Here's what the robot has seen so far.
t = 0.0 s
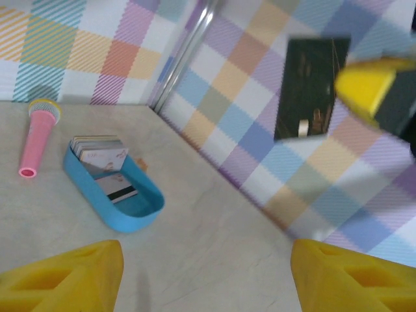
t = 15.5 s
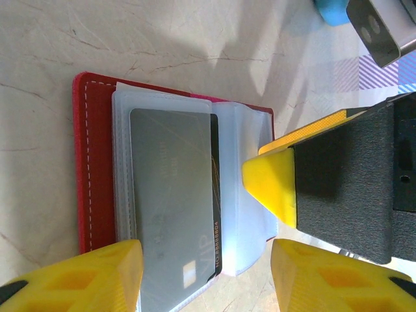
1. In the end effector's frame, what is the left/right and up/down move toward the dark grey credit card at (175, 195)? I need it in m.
left by 0.013 m, up by 0.009 m
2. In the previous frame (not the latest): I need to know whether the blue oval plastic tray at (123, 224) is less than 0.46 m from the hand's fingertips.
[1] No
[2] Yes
[2]
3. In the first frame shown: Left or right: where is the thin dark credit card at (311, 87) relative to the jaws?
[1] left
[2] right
[2]
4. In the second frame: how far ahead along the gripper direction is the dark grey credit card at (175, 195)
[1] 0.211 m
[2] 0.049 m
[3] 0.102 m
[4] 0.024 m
[4]
